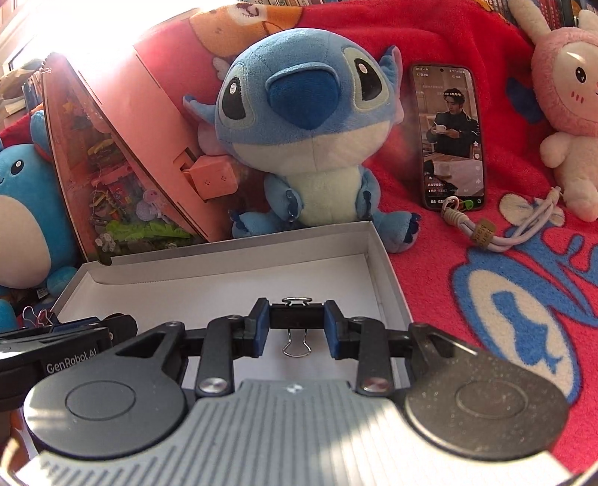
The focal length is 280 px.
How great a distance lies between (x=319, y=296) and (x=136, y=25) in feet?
1.904

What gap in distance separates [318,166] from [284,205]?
0.139 feet

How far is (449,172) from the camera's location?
26.1 centimetres

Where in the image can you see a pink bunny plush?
[568,112]

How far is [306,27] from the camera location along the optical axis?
240 mm

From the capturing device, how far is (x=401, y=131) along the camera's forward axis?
0.265m

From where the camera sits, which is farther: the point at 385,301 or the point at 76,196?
the point at 76,196

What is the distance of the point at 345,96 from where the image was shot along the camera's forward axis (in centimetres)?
16.6

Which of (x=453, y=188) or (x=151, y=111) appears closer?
(x=151, y=111)

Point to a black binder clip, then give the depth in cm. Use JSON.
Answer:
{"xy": [296, 318], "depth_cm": 13.8}

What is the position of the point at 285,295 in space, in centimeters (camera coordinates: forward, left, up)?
(20.7, 0.8, -4.4)

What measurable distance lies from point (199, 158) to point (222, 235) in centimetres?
7.9

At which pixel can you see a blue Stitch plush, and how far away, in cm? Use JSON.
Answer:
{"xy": [303, 127], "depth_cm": 17.5}

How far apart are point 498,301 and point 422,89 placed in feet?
0.733

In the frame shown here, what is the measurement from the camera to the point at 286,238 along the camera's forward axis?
219mm

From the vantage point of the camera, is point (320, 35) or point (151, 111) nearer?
point (320, 35)

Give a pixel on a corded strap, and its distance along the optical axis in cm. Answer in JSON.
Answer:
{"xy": [481, 235], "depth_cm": 19.9}

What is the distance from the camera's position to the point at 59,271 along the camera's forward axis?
0.245m

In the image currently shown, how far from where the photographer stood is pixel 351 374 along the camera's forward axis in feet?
0.492

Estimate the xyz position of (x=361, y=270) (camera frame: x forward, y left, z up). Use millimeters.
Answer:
(214, -52, -25)

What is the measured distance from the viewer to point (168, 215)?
22.5 centimetres

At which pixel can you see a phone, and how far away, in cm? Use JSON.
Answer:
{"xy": [450, 137], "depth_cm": 25.2}
